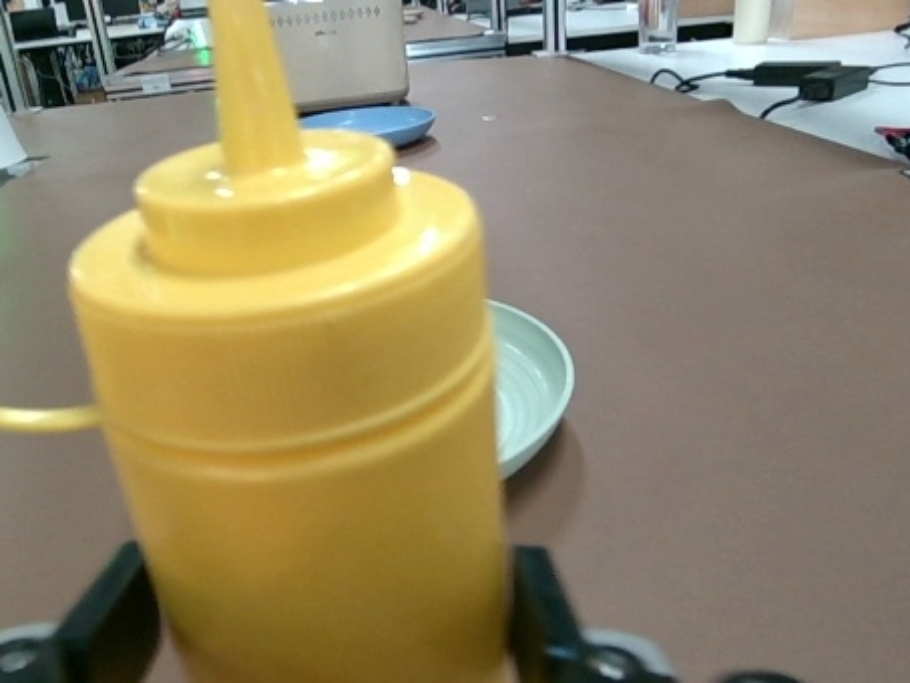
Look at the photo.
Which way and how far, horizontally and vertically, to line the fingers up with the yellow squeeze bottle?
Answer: 0 centimeters to the left and 7 centimeters up
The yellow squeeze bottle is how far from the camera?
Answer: 9 centimeters
